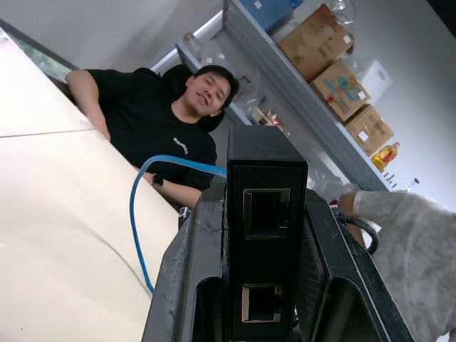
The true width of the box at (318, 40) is 0.27 m.
